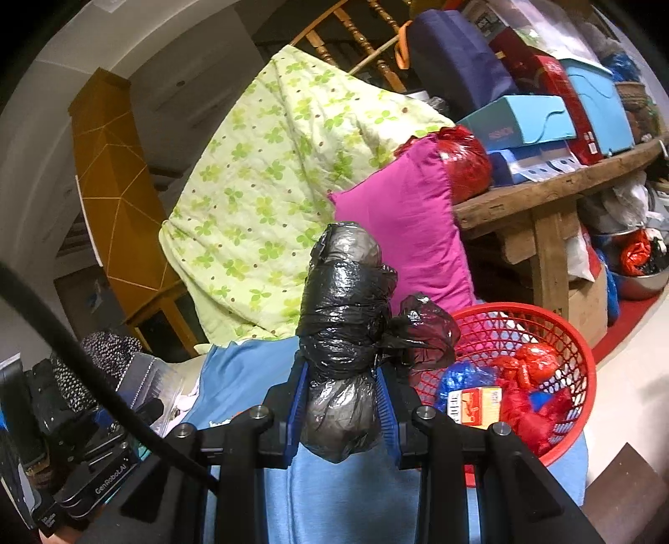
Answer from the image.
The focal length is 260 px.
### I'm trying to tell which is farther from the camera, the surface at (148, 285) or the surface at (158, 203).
The surface at (158, 203)

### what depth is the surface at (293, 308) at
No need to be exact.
108 centimeters

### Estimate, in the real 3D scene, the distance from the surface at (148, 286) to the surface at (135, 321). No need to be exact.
26 centimeters

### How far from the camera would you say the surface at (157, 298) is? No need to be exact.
107 centimeters

